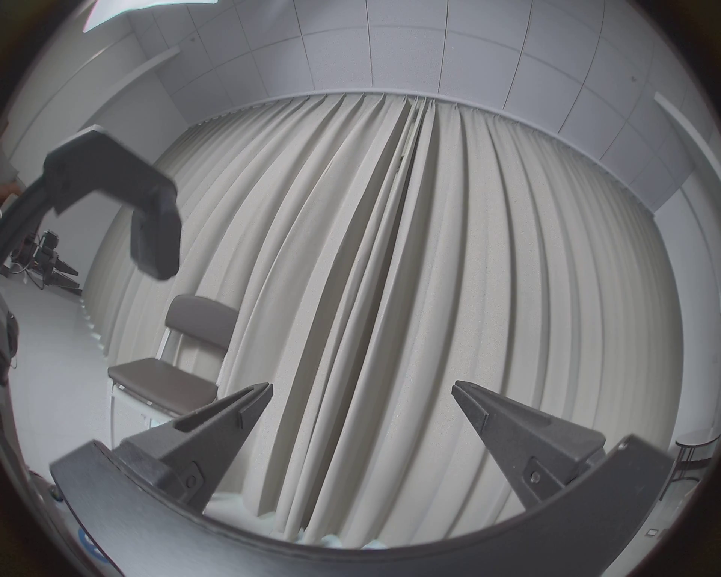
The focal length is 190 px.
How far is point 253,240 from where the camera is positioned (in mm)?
936

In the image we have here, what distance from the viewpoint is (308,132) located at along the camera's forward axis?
113.9 centimetres

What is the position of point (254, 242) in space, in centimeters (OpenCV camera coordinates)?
(-56.0, -24.3, 93.8)

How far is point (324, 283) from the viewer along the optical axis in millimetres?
670

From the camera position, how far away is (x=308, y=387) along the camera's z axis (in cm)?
60.3

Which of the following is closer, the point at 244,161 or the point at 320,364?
the point at 320,364

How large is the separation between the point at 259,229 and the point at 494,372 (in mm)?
1214

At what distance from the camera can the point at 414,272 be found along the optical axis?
28.18 inches

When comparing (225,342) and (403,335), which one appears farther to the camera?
(225,342)

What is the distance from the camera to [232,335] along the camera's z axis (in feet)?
2.445

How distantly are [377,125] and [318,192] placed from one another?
0.797 meters

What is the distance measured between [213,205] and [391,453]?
150.6 cm

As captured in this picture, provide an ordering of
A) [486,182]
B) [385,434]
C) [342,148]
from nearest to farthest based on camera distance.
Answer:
[385,434] → [486,182] → [342,148]

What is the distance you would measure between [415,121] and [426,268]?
1147 millimetres

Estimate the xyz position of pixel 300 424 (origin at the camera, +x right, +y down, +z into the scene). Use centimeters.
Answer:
(-20.3, 46.5, 56.5)

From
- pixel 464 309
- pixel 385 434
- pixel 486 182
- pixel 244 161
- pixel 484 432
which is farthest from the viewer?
pixel 244 161

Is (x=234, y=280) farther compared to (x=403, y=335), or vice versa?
(x=234, y=280)

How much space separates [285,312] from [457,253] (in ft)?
2.302

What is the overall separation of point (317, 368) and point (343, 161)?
0.993 metres

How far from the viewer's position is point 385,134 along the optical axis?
38.19 inches

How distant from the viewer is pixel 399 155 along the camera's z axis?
0.907 metres

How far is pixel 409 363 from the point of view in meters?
0.593

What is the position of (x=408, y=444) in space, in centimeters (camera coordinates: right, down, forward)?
(15.6, 50.4, 51.4)
